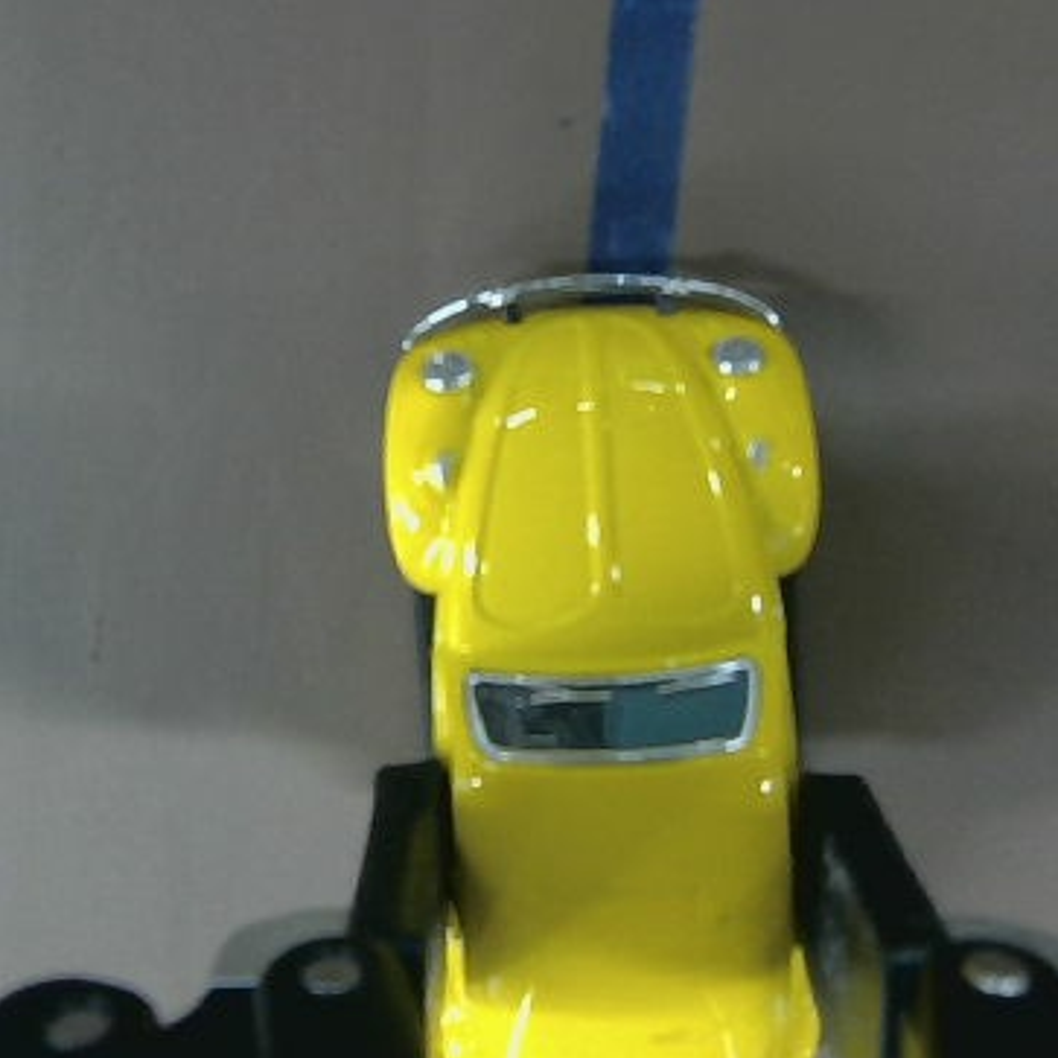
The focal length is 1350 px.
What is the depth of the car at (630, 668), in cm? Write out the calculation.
True size ≈ 3.8 cm
Edges: (429, 668), (788, 668)
Size in pixels = 788 - 429 = 359 px
Distance = focal length × true size / size in pixels = 1350 × 3.8 / 359 = 14.3 cm
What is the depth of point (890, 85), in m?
0.152
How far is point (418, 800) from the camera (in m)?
0.147
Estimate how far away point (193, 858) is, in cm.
16.9
